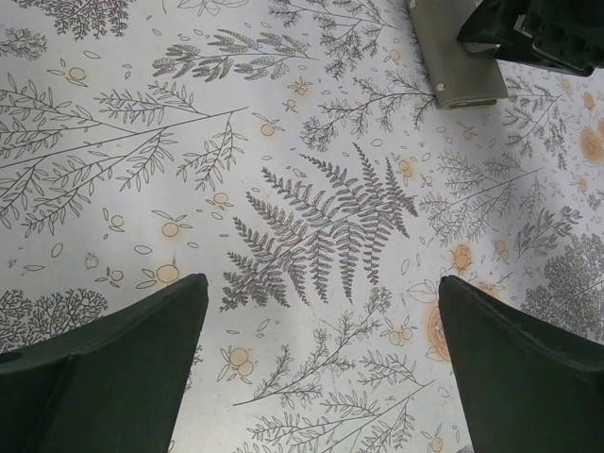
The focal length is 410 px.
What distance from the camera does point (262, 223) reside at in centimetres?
24.9

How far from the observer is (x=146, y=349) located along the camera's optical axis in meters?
0.103

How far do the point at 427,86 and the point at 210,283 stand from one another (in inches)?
9.24

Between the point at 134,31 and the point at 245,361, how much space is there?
201 mm

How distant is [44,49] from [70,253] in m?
0.110

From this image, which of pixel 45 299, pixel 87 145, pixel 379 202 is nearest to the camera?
pixel 45 299

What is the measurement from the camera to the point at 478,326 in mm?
109

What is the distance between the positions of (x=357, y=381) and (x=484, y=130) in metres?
0.239

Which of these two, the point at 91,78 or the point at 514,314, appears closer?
the point at 514,314

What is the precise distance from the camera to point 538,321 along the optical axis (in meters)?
0.096

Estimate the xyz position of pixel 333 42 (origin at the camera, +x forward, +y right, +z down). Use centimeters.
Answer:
(29.9, 2.4, -13.5)

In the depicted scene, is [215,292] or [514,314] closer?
[514,314]

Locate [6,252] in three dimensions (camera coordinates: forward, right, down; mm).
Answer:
(198, -138, 12)

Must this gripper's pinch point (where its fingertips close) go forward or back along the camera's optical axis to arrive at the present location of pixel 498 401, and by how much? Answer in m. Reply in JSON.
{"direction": "back", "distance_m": 0.054}

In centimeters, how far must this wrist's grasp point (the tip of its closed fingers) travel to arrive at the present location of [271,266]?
10.0

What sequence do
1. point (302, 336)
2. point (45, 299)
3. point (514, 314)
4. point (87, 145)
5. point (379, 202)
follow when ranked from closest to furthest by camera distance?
point (514, 314)
point (45, 299)
point (87, 145)
point (302, 336)
point (379, 202)

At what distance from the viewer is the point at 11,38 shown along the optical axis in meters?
0.218

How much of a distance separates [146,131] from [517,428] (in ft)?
0.731

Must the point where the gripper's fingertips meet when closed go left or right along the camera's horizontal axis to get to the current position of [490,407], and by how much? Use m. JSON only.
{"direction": "right", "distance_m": 0.040}

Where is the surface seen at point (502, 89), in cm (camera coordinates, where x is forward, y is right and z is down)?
(34.0, 17.4, -11.9)

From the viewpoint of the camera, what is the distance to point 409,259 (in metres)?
0.285

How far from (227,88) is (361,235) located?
128 mm

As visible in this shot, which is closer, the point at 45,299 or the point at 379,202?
the point at 45,299

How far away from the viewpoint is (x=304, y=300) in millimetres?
249

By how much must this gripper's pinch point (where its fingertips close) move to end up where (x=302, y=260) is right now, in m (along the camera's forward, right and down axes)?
(0.105, -0.007, 0.001)

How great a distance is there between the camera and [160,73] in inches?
9.60

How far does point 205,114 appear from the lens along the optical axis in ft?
0.818
